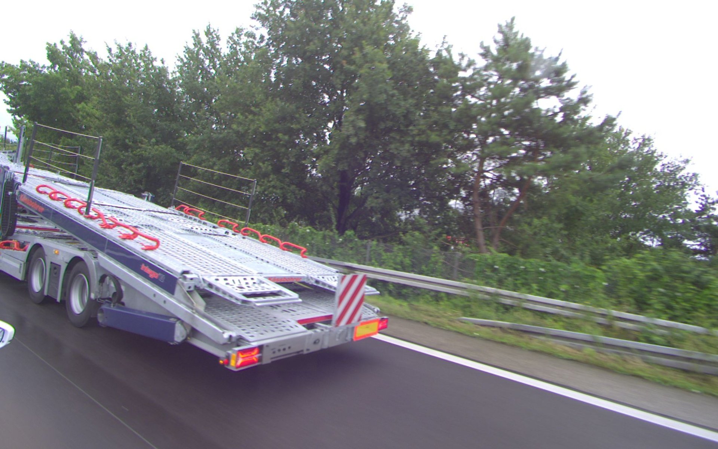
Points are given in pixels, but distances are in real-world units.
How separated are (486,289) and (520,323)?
4.50ft

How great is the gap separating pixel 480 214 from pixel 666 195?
19189 mm

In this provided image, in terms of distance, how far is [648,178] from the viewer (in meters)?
19.8

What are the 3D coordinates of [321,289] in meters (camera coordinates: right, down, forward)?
(-0.42, 0.56, 3.91)

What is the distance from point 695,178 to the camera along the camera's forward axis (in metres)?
22.9

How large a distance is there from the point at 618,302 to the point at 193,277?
8.60 metres

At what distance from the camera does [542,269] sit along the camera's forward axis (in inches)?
351

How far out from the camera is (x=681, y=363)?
19.8ft

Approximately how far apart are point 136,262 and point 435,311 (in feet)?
19.9

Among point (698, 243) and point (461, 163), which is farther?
point (698, 243)

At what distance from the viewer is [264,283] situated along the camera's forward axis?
3.39 m

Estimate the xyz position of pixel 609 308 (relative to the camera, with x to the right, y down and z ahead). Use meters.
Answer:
(5.14, 1.47, 7.63)

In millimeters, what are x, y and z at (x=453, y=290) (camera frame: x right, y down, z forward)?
(2307, 1343, 9211)

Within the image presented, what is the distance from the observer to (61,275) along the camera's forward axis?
192 inches

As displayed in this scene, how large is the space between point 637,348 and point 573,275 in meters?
2.46

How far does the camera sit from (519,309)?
332 inches

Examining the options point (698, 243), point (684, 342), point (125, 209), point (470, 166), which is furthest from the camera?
point (698, 243)

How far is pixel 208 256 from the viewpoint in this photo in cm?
392

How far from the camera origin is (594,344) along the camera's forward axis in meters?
6.70

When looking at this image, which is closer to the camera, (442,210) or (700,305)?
(700,305)

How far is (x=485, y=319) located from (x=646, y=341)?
9.67 ft

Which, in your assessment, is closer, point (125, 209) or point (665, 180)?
point (125, 209)

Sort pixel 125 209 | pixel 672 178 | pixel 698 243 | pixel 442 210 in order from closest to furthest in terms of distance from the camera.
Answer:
pixel 125 209, pixel 442 210, pixel 672 178, pixel 698 243
